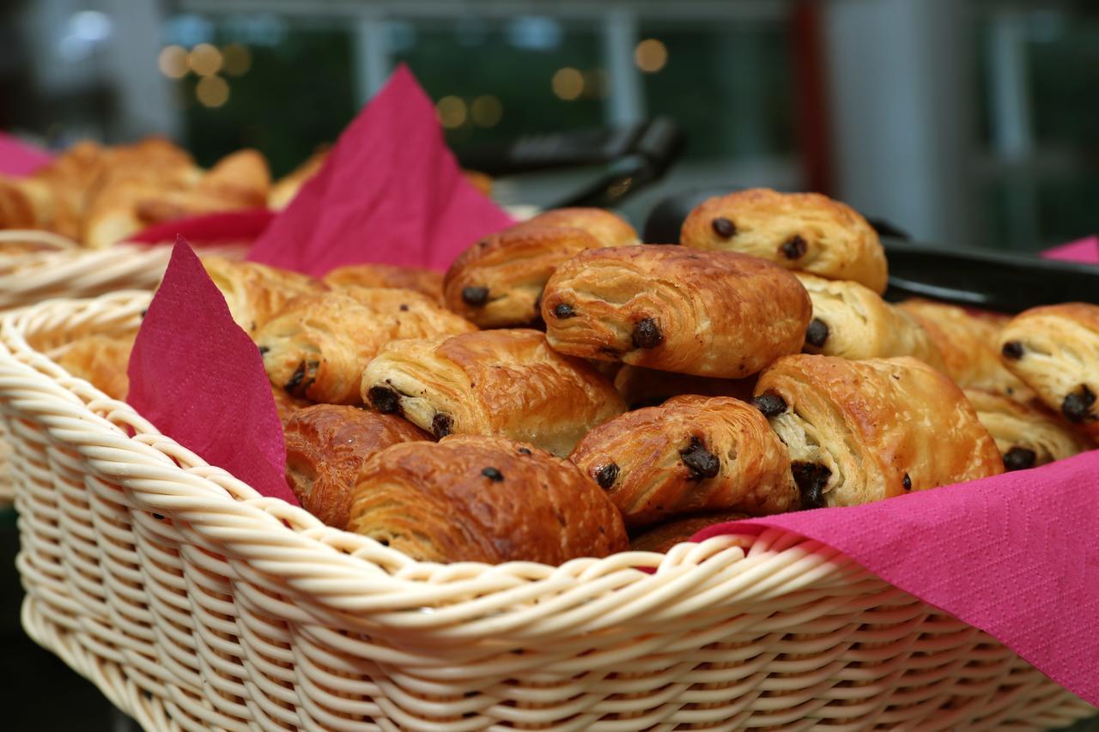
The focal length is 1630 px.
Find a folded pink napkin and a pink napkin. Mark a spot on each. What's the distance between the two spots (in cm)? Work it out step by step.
Folded pink napkin: at (383, 195), depth ≈ 76.6 cm
Pink napkin: at (206, 378), depth ≈ 51.6 cm
Difference across the image ≈ 9.0 cm
Depth difference = 76.6 − 51.6 = 25.0 cm
Total distance = √(difference across the image² + depth difference²) = √(9.0² + 25.0²) = 26.6 cm
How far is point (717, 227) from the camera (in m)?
0.580
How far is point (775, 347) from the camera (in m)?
0.536
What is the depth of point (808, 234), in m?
0.581
